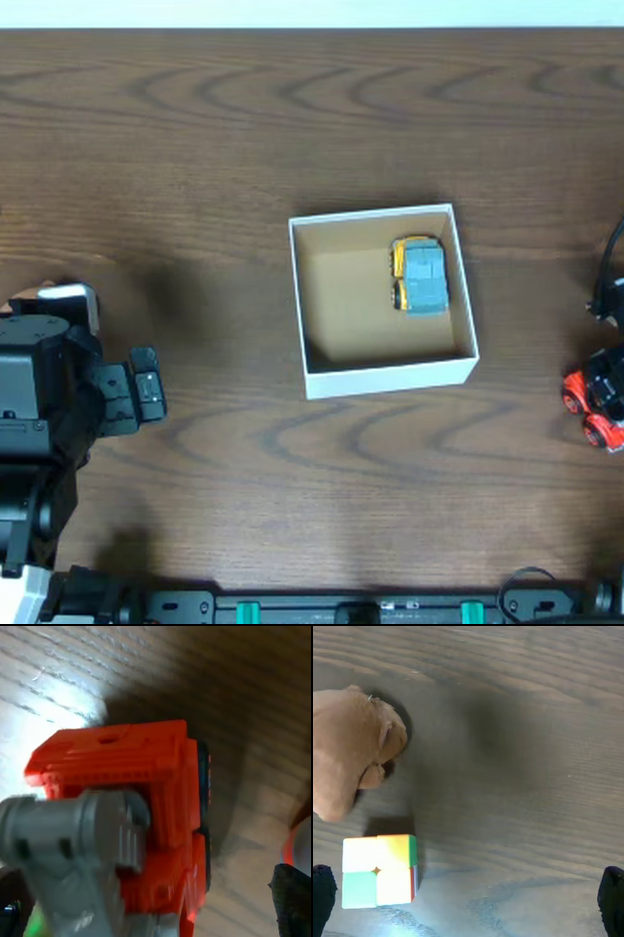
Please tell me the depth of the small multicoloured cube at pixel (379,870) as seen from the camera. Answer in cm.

20.6 cm.

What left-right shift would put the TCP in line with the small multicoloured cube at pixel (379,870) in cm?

Roughly 6.1 cm to the left.

